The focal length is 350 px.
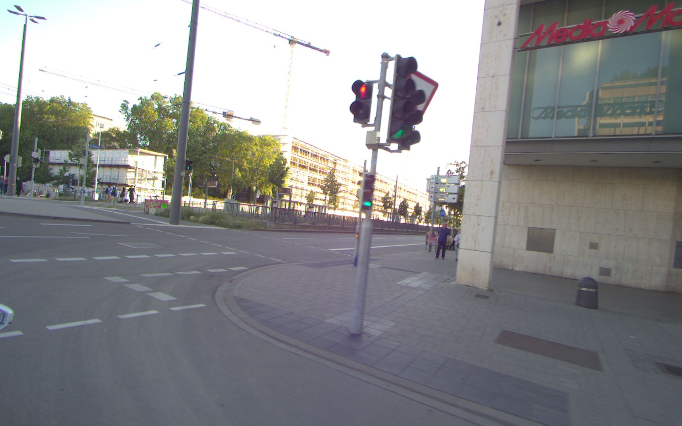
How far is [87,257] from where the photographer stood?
7.66 meters

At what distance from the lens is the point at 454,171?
86.7 feet

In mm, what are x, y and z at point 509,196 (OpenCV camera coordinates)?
(6876, -1012, 14417)

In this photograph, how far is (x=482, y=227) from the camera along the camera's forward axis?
30.9ft

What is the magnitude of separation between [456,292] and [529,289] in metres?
3.10

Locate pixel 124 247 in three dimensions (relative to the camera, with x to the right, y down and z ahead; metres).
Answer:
(-5.97, 0.65, 9.60)

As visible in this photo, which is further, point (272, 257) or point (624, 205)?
point (624, 205)

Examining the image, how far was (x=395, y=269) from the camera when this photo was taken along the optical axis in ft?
37.3

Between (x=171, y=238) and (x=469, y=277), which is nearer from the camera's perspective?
(x=469, y=277)

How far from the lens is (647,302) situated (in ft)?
31.8

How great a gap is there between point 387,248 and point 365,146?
56.2ft

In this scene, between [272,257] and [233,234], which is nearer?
[272,257]

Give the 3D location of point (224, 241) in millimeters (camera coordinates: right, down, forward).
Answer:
(-4610, 728, 13705)

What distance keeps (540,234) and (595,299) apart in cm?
597

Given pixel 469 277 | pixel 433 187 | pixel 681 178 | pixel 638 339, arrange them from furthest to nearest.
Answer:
pixel 433 187
pixel 681 178
pixel 469 277
pixel 638 339

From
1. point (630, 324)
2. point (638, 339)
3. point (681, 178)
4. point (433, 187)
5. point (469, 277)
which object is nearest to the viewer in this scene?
point (638, 339)

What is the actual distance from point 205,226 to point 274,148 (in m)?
61.9

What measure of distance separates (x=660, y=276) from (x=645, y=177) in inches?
132

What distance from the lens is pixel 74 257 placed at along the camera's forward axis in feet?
24.7

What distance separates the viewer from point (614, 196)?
12818mm

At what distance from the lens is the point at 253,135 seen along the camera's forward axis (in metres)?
79.8

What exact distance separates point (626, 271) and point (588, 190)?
9.95 feet

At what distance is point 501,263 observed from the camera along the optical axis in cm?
1447
